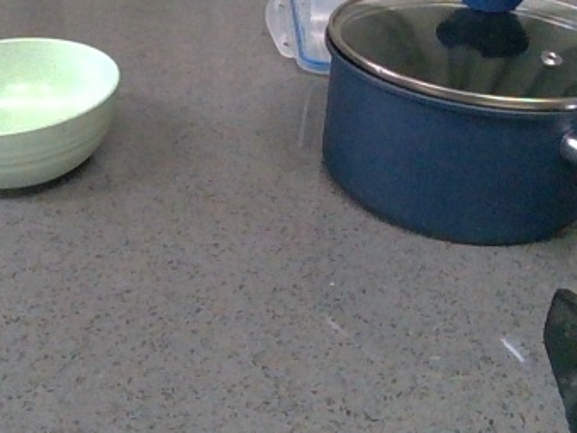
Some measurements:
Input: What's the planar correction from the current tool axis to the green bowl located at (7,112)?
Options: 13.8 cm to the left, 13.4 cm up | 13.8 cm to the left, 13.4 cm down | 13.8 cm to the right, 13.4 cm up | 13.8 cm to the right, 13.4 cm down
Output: 13.8 cm to the left, 13.4 cm down
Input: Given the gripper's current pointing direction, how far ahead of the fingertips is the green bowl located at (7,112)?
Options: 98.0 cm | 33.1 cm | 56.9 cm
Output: 33.1 cm
